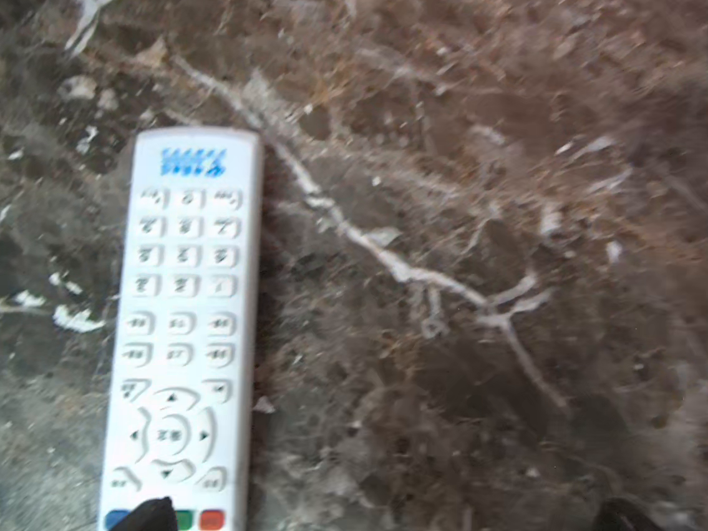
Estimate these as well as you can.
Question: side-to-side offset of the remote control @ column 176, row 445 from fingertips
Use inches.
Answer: left by 2.8 in

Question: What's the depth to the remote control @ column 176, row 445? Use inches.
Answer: 5.9 in

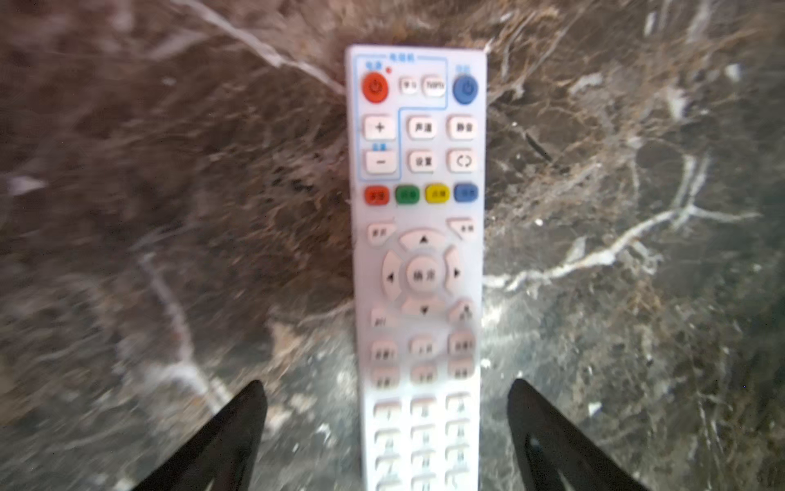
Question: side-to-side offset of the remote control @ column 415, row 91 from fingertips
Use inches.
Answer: right by 0.5 in

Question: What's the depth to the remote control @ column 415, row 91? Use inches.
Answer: 3.7 in

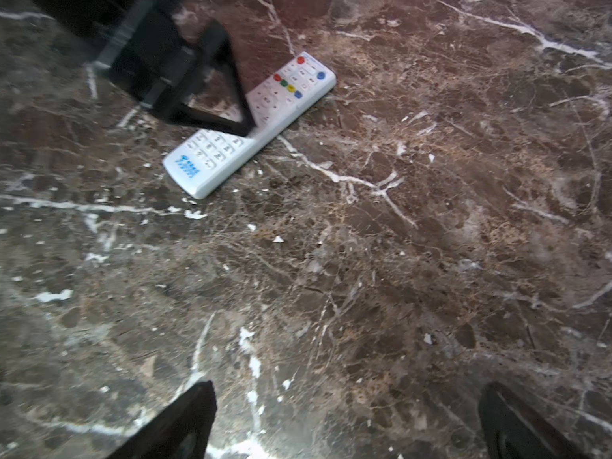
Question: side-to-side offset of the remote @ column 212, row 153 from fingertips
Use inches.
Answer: left by 4.7 in

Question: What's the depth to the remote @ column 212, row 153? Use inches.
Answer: 9.7 in

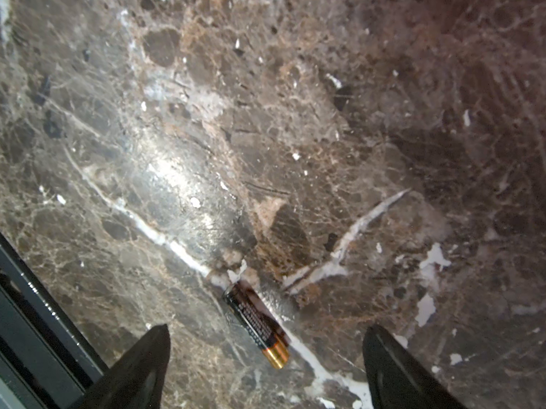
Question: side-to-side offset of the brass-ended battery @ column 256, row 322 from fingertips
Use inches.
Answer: left by 0.1 in

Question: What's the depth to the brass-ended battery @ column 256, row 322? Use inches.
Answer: 4.6 in

